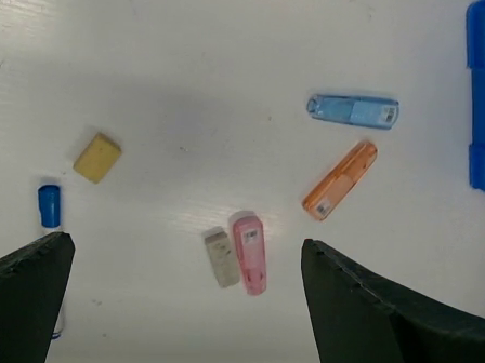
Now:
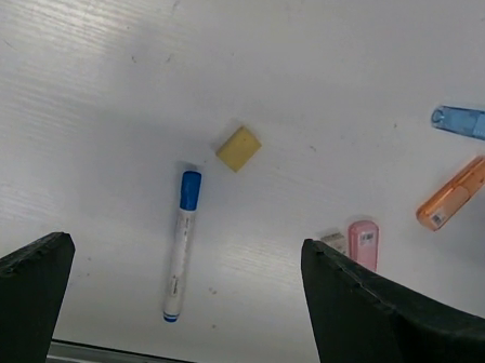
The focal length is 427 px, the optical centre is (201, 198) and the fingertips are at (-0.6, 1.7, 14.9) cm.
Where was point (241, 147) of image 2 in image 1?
[99, 158]
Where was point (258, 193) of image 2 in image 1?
[128, 201]
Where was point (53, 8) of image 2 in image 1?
out of view
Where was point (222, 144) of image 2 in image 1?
[78, 155]
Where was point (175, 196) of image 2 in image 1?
[36, 212]
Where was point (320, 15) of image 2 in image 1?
[169, 8]
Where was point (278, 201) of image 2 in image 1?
[152, 207]
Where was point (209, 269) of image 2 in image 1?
[89, 281]
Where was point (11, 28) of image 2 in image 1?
out of view
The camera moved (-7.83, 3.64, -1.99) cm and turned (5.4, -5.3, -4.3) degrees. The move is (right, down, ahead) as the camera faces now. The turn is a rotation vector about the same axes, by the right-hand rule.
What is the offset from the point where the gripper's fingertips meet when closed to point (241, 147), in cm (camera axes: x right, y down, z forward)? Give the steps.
In image 1: (99, 158)
Lens distortion: small
With the camera's turn undone = (99, 158) rotated by (-5.4, 5.3, 4.3) degrees = (142, 193)
Disparity in x = 142 - 241 = -99 px
Pixels from centre = 142 - 201 = -59 px
Depth = (focal length * move right - pixels from centre * move ahead) / disparity = (427 * (-7.83) - (-59) * (-1.99)) / (-99) = (-3343.41 - 117.41) / (-99) = -3460.82 / (-99) = 35.0 cm
Right of the camera = (x - centre x) * depth / focal length = (241 - 201) * 35.0 / 427 = 3.3 cm
Down from the camera = (y - centre y) * depth / focal length = (147 - 198) * 35.0 / 427 = -4.2 cm
From the fingertips = (right, down, depth) - fingertips = (3.3, -4.2, 35.0) - (-0.6, 1.7, 14.9) = (3.9, -5.9, 20.1) cm
Is that point where the fingertips would close? no
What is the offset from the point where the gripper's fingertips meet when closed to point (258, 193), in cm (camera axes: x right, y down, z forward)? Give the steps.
In image 1: (128, 201)
Lens distortion: small
With the camera's turn undone = (128, 201) rotated by (-5.4, 5.3, 4.3) degrees = (166, 237)
Disparity in x = 166 - 258 = -92 px
Pixels from centre = 166 - 201 = -35 px
Depth = (focal length * move right - pixels from centre * move ahead) / disparity = (427 * (-7.83) - (-35) * (-1.99)) / (-92) = (-3343.41 - 69.65) / (-92) = -3413.06 / (-92) = 37.1 cm
Right of the camera = (x - centre x) * depth / focal length = (258 - 201) * 37.1 / 427 = 5.0 cm
Down from the camera = (y - centre y) * depth / focal length = (193 - 198) * 37.1 / 427 = -0.4 cm
From the fingertips = (right, down, depth) - fingertips = (5.0, -0.4, 37.1) - (-0.6, 1.7, 14.9) = (5.6, -2.1, 22.2) cm
Is that point where the fingertips would close? no
